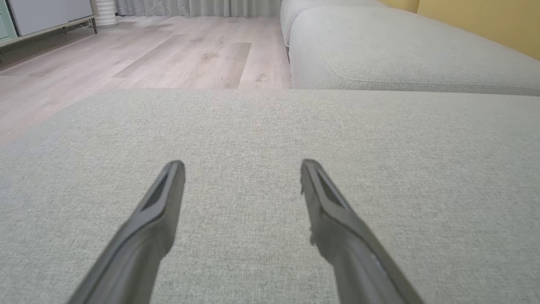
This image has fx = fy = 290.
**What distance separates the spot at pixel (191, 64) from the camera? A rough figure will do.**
It's 1780 mm away.

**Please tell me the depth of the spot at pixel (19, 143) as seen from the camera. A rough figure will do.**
That's 305 mm.

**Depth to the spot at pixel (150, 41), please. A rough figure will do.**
Roughly 2308 mm from the viewpoint.

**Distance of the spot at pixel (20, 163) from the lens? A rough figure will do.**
It's about 268 mm away.

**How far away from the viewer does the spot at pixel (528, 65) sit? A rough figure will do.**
I'd estimate 682 mm.

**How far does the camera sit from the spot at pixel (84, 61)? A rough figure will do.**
About 1795 mm from the camera.

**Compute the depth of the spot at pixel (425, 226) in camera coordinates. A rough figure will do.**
Somewhere near 209 mm.

